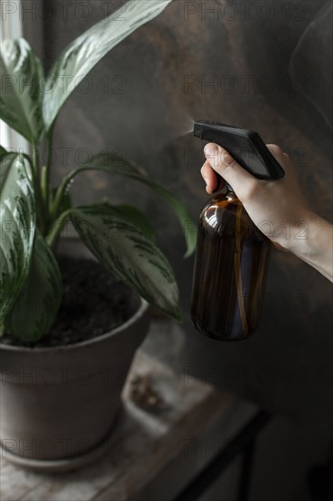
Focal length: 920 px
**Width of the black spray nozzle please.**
I'd estimate 3.1 cm.

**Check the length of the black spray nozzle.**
That's around 9.8 cm.

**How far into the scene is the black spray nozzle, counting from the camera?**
Looks like 87.4 cm.

